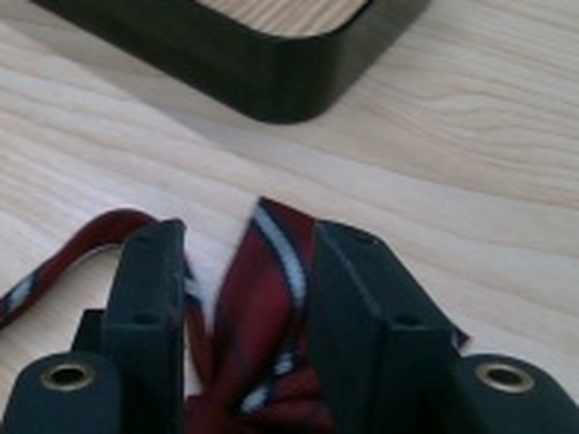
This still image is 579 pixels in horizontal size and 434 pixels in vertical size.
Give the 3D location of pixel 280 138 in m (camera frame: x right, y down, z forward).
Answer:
(-0.003, -0.022, 0.187)

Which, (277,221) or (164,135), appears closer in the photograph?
(277,221)

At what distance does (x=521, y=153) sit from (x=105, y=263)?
0.389 feet

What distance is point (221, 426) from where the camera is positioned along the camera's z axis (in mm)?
120

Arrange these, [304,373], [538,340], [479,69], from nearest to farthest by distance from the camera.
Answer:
[304,373]
[538,340]
[479,69]

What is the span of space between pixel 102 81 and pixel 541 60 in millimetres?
137

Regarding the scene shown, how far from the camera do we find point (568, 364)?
15.4 cm

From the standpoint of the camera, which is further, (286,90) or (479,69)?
(479,69)

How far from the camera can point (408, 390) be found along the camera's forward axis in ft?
0.26

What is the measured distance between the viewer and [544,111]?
20.4cm

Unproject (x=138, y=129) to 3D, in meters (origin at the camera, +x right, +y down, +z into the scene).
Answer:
(-0.044, -0.025, 0.184)

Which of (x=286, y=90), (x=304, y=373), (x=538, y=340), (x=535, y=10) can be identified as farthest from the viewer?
(x=535, y=10)

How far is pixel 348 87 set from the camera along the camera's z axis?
198 mm

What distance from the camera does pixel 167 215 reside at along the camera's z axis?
0.17m

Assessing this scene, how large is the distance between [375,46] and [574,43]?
0.230 feet

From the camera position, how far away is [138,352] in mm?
73

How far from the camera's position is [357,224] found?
6.74 inches

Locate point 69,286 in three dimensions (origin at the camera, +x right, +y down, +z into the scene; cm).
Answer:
(-5.4, 1.7, 15.1)

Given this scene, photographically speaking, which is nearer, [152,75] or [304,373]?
[304,373]

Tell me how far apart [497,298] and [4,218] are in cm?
12.5

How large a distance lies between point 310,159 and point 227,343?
0.07 m

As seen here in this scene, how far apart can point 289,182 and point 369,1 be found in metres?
0.05

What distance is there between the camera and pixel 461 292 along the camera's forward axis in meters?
0.16
